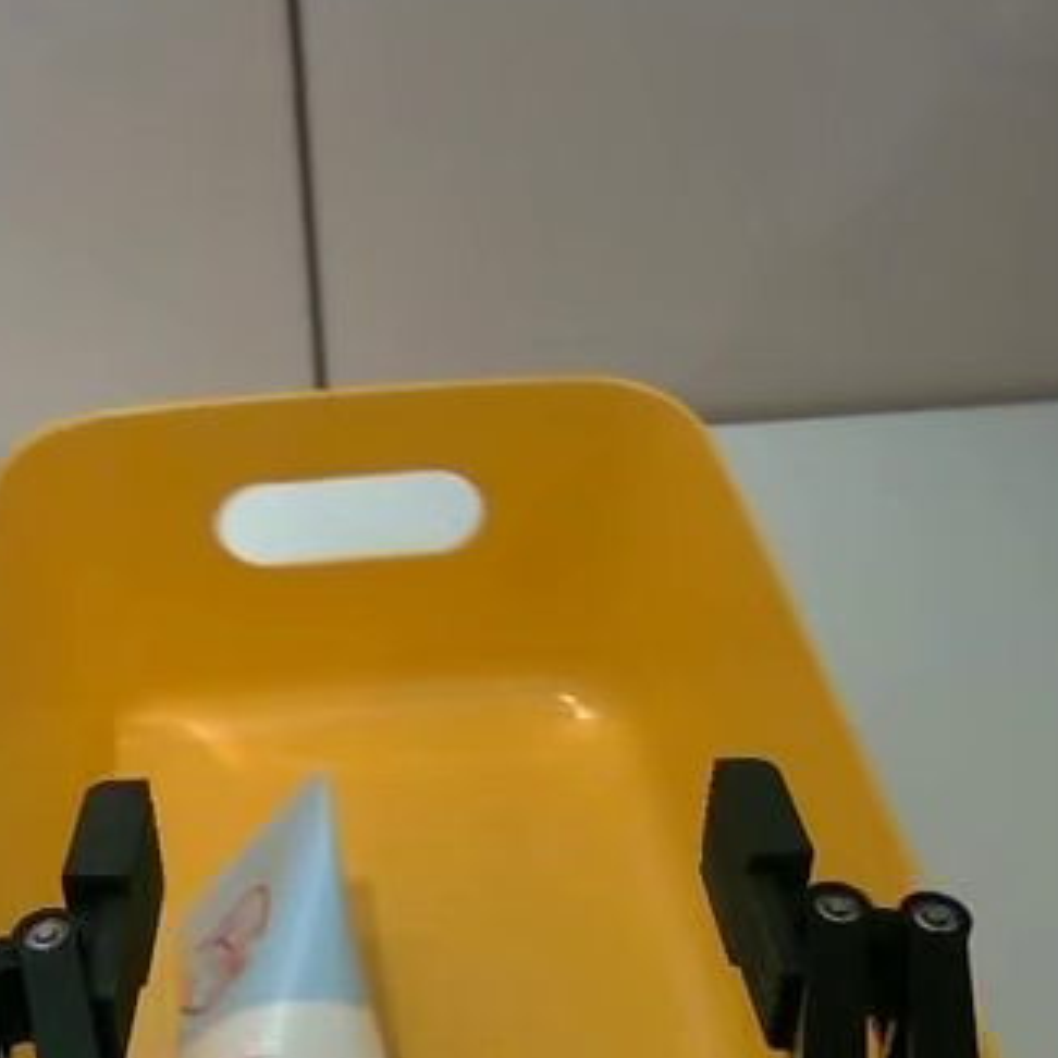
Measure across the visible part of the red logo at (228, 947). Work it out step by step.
Real size: about 3.9 cm
Edges: (184, 1007), (270, 892)
Size in pixels = sqrt((270 - 184)^2 + (1007 - 892)^2) = 144 px
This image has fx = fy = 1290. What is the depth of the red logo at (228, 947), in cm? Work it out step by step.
Depth = focal length * real size / size in pixels = 1290 * 3.9 / 144 = 34.9 cm
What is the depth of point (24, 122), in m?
0.421
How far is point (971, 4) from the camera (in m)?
0.397
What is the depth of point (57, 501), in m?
0.377
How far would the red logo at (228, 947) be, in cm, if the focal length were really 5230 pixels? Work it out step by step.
Depth = focal length * real size / size in pixels = 5230 * 3.9 / 144 = 141.6 cm
